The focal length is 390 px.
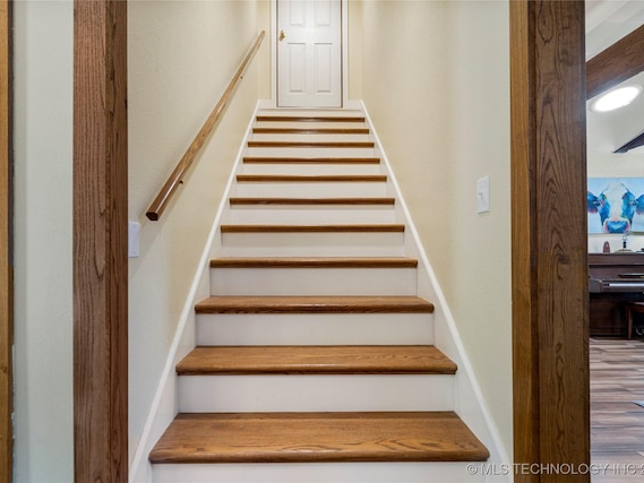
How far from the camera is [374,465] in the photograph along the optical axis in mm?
1242

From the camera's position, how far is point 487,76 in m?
1.31

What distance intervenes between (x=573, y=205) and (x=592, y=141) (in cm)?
478

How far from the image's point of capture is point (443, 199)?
1.72m

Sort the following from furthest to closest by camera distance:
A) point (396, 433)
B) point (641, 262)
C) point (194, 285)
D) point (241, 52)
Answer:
1. point (641, 262)
2. point (241, 52)
3. point (194, 285)
4. point (396, 433)

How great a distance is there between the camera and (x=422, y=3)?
204 centimetres

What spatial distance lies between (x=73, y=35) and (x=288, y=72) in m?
3.97

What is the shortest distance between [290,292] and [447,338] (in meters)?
0.79

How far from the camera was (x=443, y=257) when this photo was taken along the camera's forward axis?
5.65 ft

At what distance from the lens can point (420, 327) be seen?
1753 millimetres

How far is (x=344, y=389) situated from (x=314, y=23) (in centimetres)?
453

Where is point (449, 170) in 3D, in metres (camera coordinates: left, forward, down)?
(-0.53, 1.62, -0.29)

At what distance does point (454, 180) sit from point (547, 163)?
55cm

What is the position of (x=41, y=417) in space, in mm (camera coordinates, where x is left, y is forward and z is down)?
(740, 1006, 465)

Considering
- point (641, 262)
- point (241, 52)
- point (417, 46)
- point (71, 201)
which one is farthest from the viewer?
point (641, 262)

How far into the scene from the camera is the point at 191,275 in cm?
172

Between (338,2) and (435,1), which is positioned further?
(338,2)

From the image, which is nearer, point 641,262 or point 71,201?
point 71,201

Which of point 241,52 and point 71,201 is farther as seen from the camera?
point 241,52

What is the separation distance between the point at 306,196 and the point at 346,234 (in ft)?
1.83

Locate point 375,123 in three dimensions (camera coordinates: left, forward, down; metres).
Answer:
(-0.48, 3.52, -1.06)

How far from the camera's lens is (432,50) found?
73.3 inches

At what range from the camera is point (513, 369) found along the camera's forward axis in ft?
3.67
